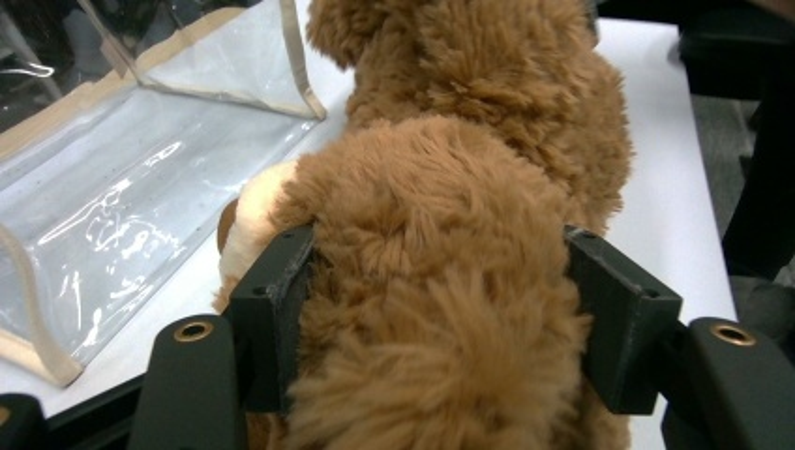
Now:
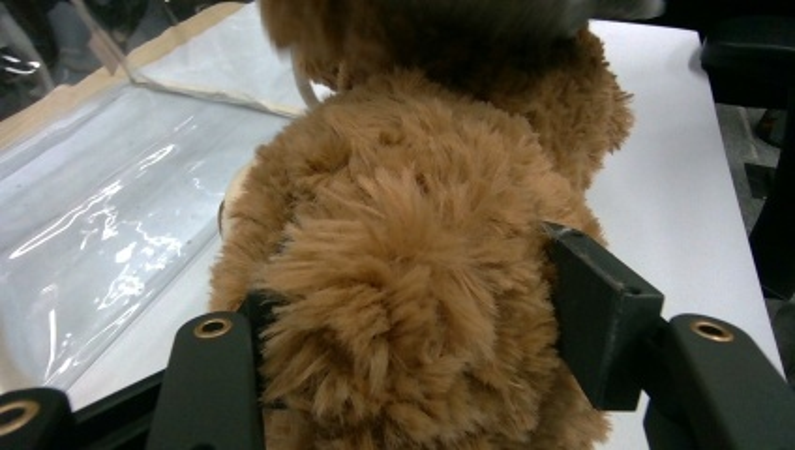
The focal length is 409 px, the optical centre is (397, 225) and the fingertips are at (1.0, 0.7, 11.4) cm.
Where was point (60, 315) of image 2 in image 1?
[83, 295]
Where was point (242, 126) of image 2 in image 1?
[245, 123]
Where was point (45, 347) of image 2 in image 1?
[73, 322]
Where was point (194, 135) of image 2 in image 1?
[199, 133]
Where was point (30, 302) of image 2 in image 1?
[59, 283]
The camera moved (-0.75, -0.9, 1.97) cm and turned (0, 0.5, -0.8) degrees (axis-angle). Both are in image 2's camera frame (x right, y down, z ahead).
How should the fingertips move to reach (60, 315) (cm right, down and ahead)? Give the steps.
Same point in image 1: (83, 295)
Lens distortion: small
Without the rotation = (83, 295) rotated by (0, -0.5, 0.8) degrees = (76, 291)
Disparity in y = 291 − 315 = -24 px
Pixels from centre = 291 − 225 = 66 px
Depth = (focal length × move down − pixels from centre × move ahead) / disparity = (409 × (-0.9) − 66 × 1.97) / (-24) = (-368.1 − 130.02) / (-24) = -498.12 / (-24) = 20.8 cm
Right of the camera ≈ -17.4 cm
Down from the camera ≈ 4.7 cm
Offset = (right, down, depth) − fingertips = (-17.4, 4.7, 20.8) − (1.0, 0.7, 11.4) = (-18.4, 4.0, 9.4) cm
Between the fingers? no
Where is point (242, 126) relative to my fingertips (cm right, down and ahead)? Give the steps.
Same point in image 1: (245, 123)
Lens distortion: small
Without the rotation = (245, 123) rotated by (0, -0.5, 0.8) degrees = (242, 121)
Disparity in y = 121 − 126 = -5 px, too small to triangulate
Depth by eye ≈ 31.9 cm
Right of the camera = (x − centre x) × depth / focal length = (242 − 397) × 31.9 / 409 = -12.1 cm
Down from the camera = (y − centre y) × depth / focal length = (126 − 225) × 31.9 / 409 = -7.7 cm
Offset = (right, down, depth) − fingertips = (-12.1, -7.7, 31.9) − (1.0, 0.7, 11.4) = (-13.1, -8.4, 20.5) cm
Between the fingers? no
